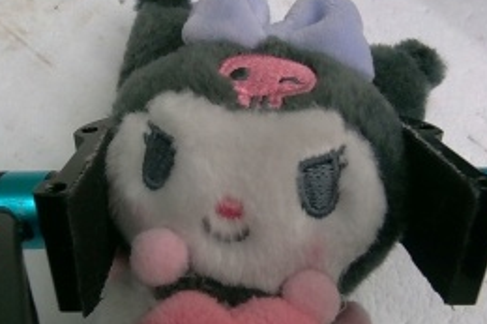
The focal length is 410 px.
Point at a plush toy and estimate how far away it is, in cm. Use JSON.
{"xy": [255, 162], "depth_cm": 7.7}
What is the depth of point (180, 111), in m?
0.080
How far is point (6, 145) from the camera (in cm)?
11.8
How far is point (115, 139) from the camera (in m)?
0.084
